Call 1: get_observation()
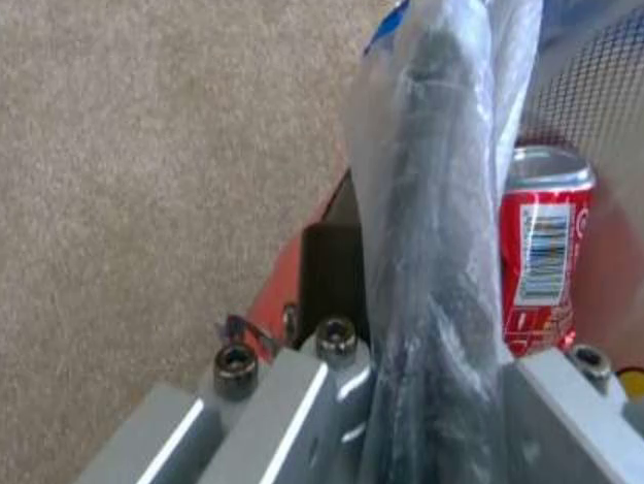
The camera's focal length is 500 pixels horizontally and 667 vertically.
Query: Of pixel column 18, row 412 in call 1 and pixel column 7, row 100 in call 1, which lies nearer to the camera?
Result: pixel column 18, row 412 in call 1
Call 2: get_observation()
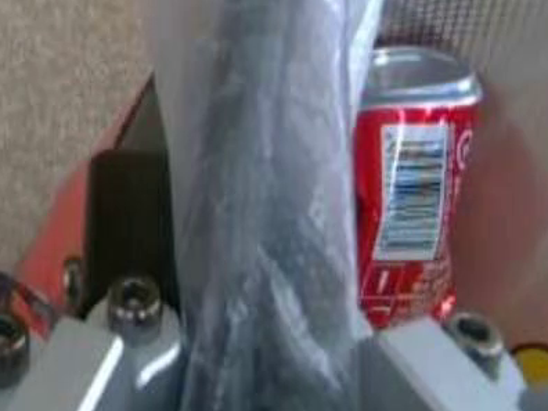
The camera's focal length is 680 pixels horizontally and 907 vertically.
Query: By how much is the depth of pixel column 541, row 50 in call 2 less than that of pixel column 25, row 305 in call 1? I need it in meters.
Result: 0.131 m
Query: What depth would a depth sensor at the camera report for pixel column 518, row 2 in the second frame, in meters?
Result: 0.213 m
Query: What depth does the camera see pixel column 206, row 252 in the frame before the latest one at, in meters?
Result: 0.397 m
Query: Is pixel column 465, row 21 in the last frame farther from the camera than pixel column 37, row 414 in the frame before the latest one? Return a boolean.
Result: false
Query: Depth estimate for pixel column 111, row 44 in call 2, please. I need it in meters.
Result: 0.420 m
